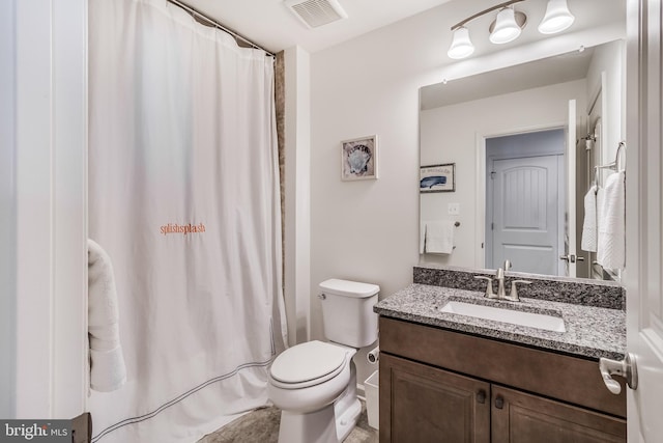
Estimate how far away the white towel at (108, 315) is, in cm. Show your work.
Endpoints: (98, 244), (104, 392)
True size ≈ 31.0 cm
Size in pixels = √((104 - 98)² + (392 - 244)²) = 148 px
Focal length ≈ 310 px
Distance = focal length · true size / size in pixels = 310 · 31.0 / 148 = 64.9 cm
